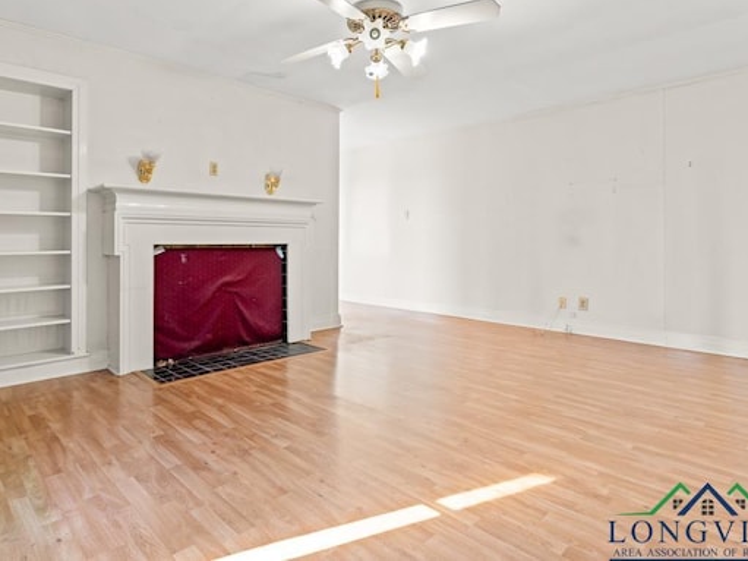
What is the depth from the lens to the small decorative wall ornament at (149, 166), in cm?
378.5
